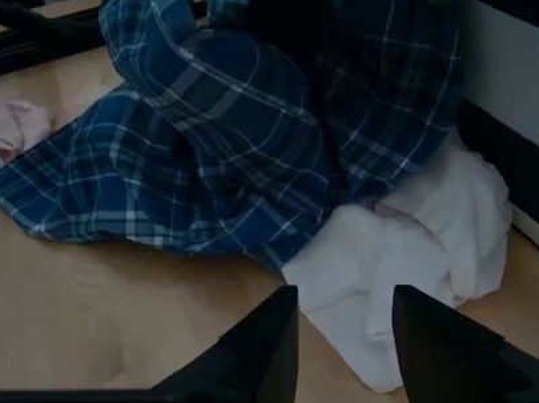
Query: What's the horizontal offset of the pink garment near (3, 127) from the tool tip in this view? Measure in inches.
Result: Left 11.3 in
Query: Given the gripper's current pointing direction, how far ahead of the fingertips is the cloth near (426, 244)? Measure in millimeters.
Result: Around 131 mm
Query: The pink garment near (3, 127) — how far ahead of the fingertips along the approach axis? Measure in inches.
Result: Around 11.9 in
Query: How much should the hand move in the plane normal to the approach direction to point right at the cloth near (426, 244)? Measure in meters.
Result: Right 0.058 m, down 0.038 m
